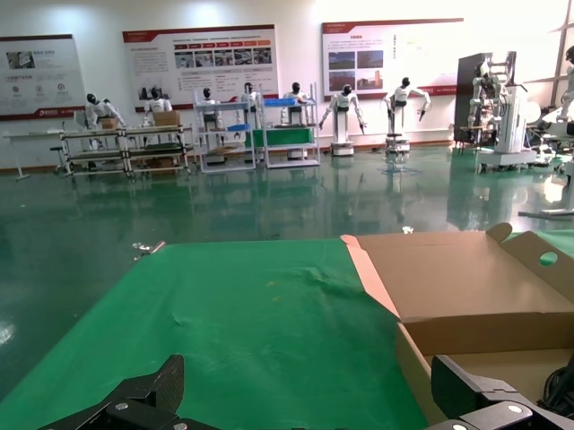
Give the 3D distance separating pixel (368, 181) and pixel (505, 232).

Approx. 11.9 ft.

Give the 3D distance separating pixel (431, 210) and pixel (29, 177).

Approx. 18.7 ft.

Give the 3D distance separating pixel (291, 16) and pixel (282, 232).

Approx. 13.3 ft.

Is pixel (291, 16) more in the foreground than pixel (505, 232)? (yes/no)

No.

quick check: pixel (431, 210) or pixel (127, 119) closer to cam?

Pixel (431, 210).

Guess how far pixel (29, 177) is from the lens.

Approx. 17.5 ft.

